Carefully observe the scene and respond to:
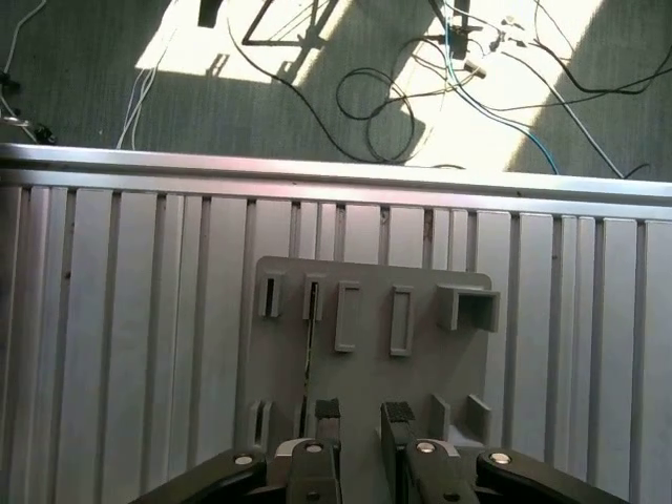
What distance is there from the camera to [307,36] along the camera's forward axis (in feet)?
4.028

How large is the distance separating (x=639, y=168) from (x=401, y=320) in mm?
1294

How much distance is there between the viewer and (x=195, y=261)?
369mm

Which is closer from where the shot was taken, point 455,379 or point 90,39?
point 455,379

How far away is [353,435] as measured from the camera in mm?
359

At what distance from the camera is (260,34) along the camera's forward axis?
4.015ft

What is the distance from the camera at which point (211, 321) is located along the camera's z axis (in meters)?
0.366

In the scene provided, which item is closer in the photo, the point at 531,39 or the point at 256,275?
the point at 256,275

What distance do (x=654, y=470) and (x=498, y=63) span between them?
1187 mm

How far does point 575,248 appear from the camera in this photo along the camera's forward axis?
1.242ft

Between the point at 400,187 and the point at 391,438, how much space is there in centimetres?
28.4

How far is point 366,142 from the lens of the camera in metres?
1.224

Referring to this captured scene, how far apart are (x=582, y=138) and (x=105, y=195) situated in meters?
1.335

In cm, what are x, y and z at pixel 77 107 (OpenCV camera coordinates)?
(-75.2, -44.1, 120.3)

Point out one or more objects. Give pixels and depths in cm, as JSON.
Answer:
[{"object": "ram stick", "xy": [310, 352], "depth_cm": 35.9}, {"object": "grey holder plate", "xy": [368, 358], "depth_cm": 36.1}]

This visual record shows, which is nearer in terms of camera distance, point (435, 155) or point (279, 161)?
point (279, 161)

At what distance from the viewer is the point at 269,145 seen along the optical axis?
121.2 centimetres

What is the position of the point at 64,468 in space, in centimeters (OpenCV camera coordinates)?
(-23.5, 18.3, 35.8)
